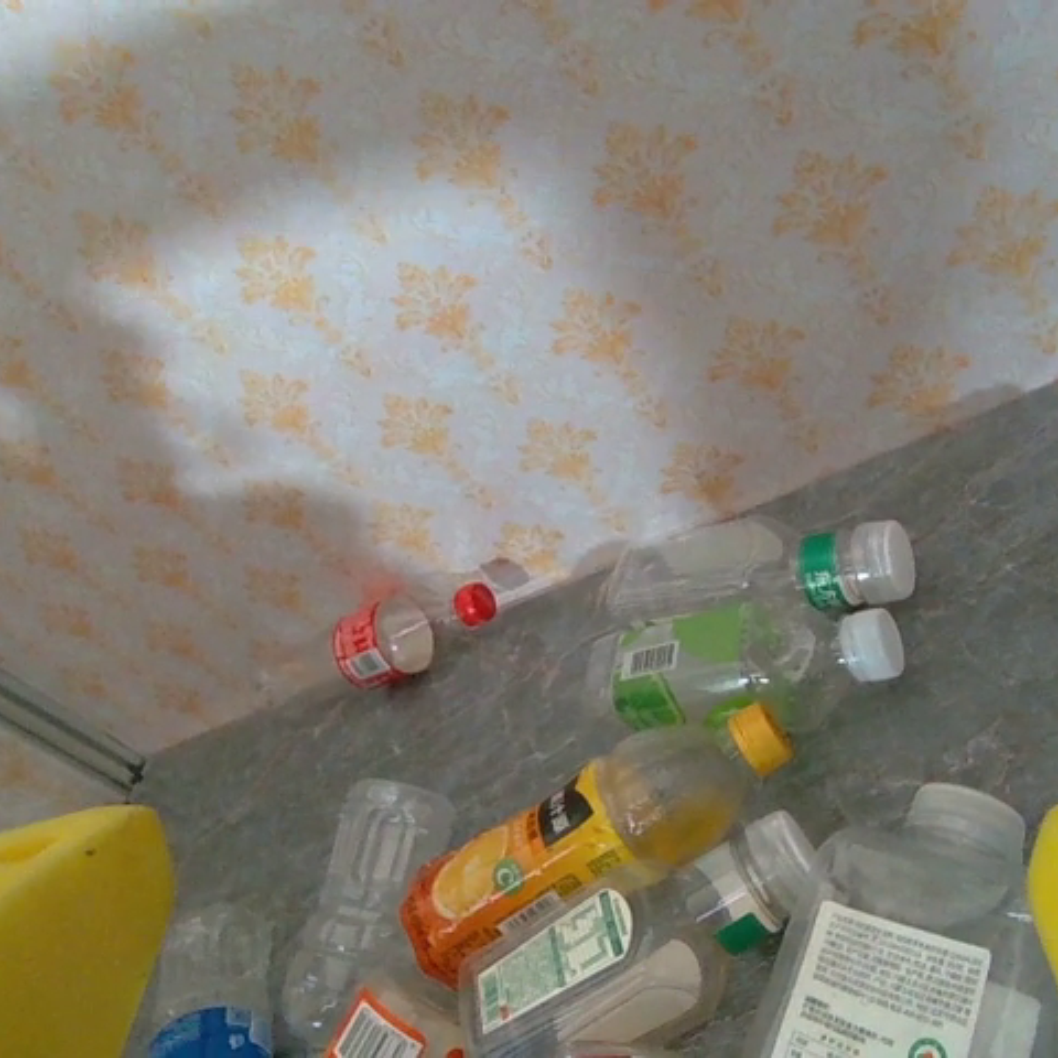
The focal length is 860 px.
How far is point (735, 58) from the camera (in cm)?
39.7
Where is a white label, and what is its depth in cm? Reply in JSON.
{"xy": [884, 990], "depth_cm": 27.8}
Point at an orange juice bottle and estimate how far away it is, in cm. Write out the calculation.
Pixel: (649, 805)
Edge pixels: (408, 931), (783, 734)
Span in the image = √((783 - 408)² + (931 - 734)²) = 424 px
Physical span ≈ 20.3 cm
Depth = focal length × physical span / span in the image = 860 × 20.3 / 424 = 41.2 cm
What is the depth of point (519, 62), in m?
0.408
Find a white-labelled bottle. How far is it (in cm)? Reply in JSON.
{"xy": [909, 948], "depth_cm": 28.2}
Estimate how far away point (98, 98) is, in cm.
44.1
